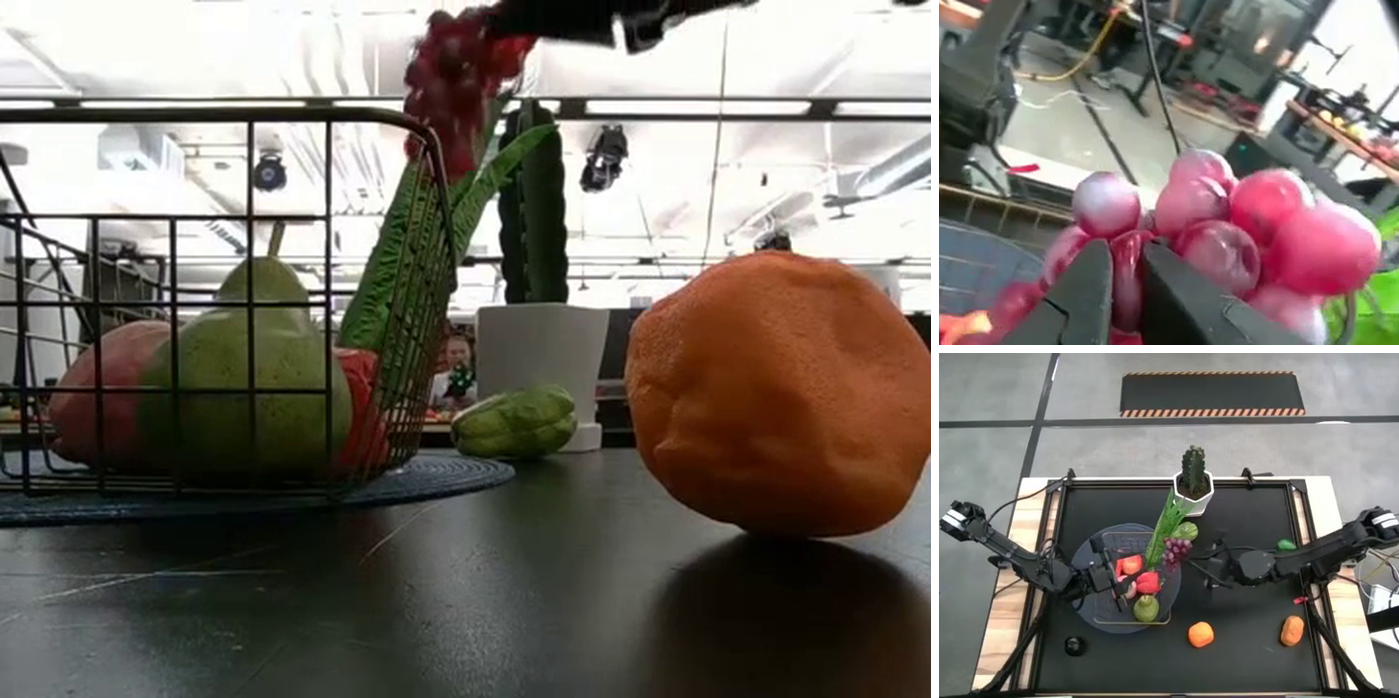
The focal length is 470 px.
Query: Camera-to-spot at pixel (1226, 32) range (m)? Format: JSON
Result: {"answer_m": 4.78}
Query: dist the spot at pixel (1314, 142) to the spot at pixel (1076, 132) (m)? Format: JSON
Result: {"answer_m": 1.76}
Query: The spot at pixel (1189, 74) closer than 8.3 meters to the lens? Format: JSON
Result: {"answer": true}
